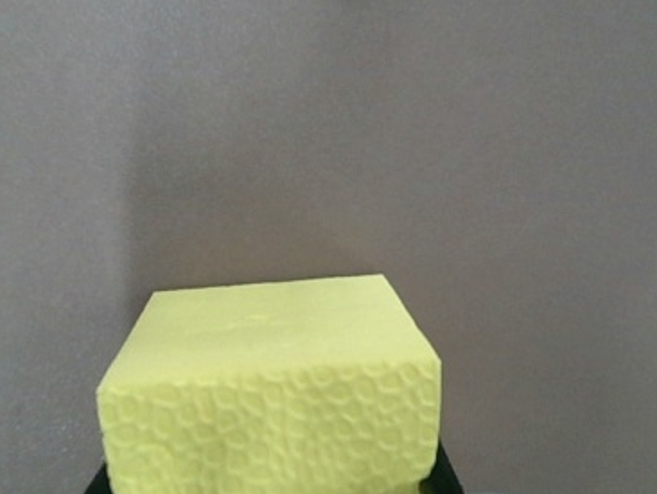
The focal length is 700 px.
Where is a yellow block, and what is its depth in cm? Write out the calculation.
Position in the image: (270, 412)
Edge pixels: (106, 452), (433, 452)
Span in pixels = 433 - 106 = 327 px
True span ≈ 5.6 cm
Depth = focal length × true span / span in pixels = 700 × 5.6 / 327 = 12.0 cm
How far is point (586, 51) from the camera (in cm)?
18.5
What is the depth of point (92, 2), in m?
0.174
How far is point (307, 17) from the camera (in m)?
0.179
